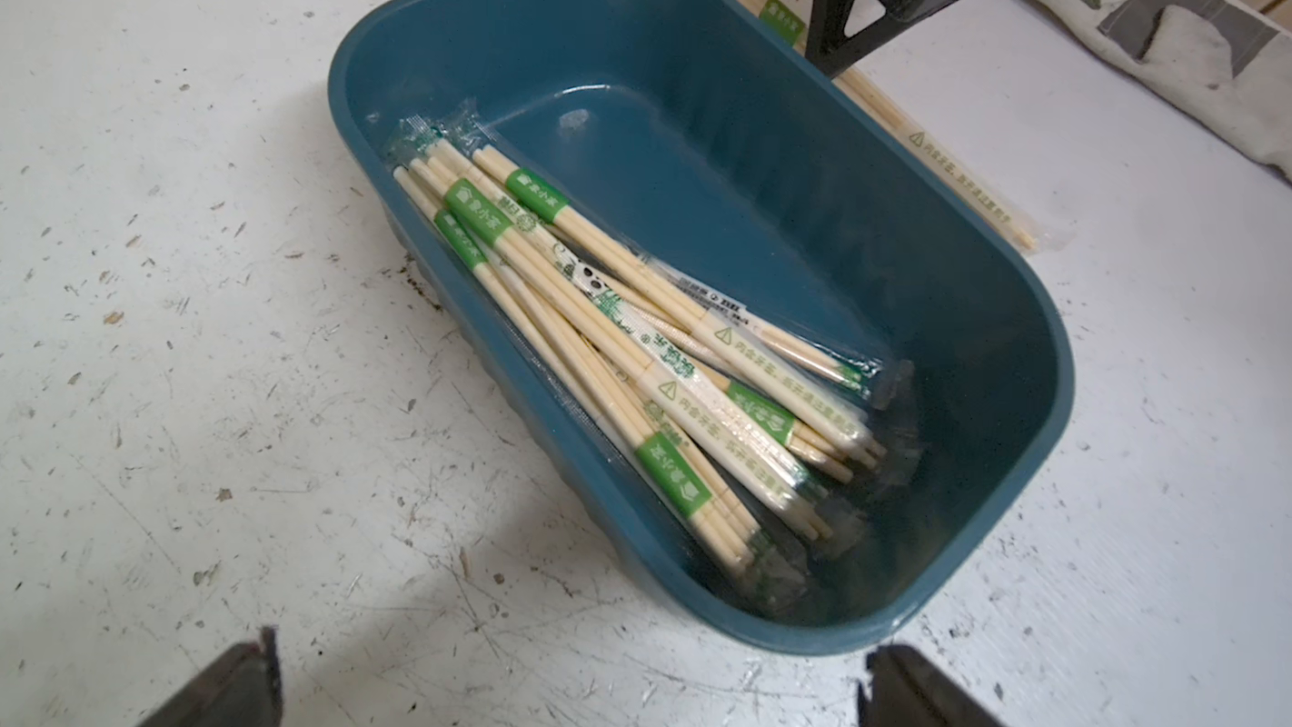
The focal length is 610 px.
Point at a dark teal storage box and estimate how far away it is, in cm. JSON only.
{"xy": [621, 69], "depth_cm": 31.4}
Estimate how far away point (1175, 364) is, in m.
0.276
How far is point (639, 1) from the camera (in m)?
0.295
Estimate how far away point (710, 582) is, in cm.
20.6
